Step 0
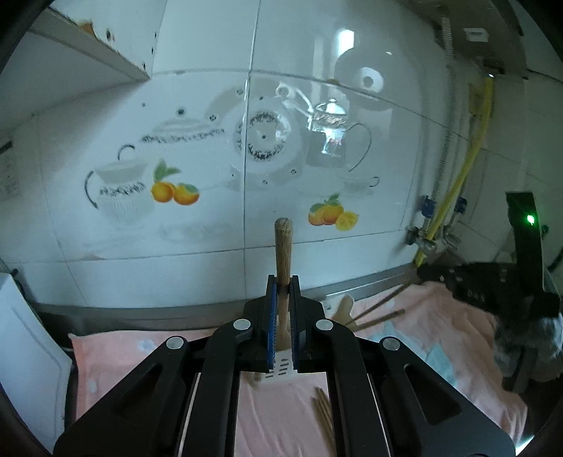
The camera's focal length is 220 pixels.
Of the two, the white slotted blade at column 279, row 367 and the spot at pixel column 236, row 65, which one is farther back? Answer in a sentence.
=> The white slotted blade at column 279, row 367 is further away.
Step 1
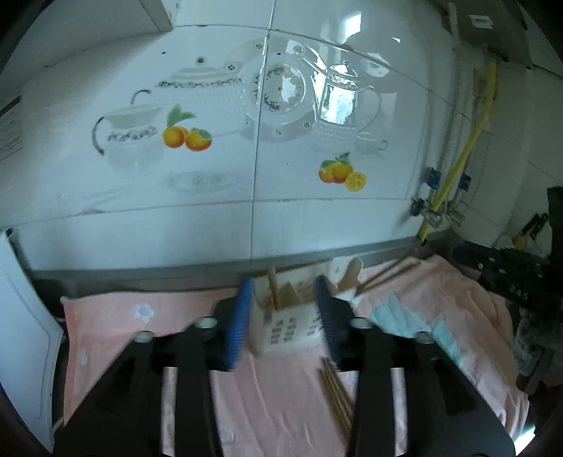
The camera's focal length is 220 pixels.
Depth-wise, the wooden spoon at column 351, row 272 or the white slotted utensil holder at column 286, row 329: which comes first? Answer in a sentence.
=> The white slotted utensil holder is in front.
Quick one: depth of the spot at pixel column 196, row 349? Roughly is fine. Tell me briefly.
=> Somewhere near 0.07 metres.
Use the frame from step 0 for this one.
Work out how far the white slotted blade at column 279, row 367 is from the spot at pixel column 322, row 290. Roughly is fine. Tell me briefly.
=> Roughly 0.18 metres.
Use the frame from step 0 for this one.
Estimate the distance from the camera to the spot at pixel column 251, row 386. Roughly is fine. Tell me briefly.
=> Roughly 0.31 metres.
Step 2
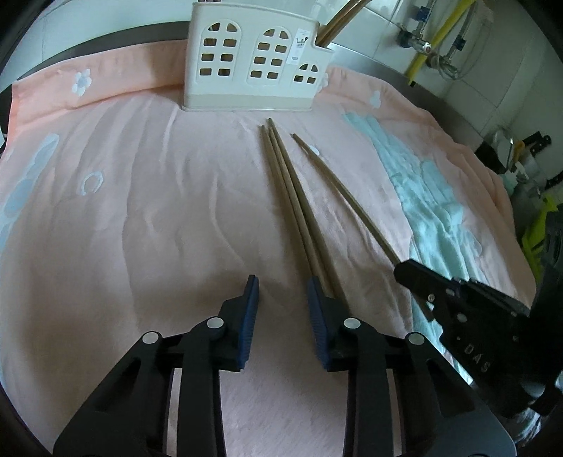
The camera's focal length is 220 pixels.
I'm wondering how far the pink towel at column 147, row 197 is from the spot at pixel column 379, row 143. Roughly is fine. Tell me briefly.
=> Close to 0.33 metres.
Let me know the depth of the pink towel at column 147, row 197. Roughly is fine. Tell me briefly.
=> Looks like 0.14 metres.
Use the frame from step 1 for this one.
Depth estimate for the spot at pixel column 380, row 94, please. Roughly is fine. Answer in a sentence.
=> That's 0.28 metres.
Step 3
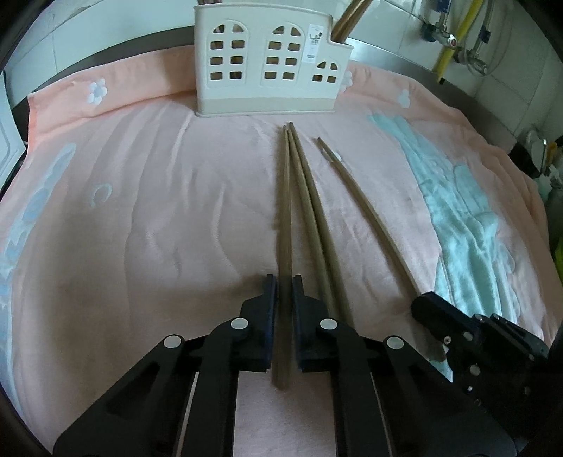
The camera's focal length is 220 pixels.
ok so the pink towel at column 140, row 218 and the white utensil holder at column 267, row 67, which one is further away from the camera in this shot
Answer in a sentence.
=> It's the white utensil holder.
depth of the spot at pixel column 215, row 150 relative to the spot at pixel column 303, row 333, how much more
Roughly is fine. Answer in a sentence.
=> The spot at pixel column 215, row 150 is 0.12 metres farther back.
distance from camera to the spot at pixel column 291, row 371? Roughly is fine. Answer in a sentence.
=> It's roughly 0.10 metres from the lens.
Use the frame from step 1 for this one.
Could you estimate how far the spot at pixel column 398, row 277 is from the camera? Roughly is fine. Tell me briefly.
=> Estimated at 0.51 metres.
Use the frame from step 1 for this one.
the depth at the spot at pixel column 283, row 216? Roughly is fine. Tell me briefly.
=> Approximately 0.35 metres.
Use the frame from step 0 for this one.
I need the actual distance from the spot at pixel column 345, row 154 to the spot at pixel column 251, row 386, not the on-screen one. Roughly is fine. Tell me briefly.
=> roughly 0.43 metres
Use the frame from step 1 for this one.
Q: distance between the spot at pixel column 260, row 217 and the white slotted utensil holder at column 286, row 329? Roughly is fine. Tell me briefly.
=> Straight line: 0.17 metres.
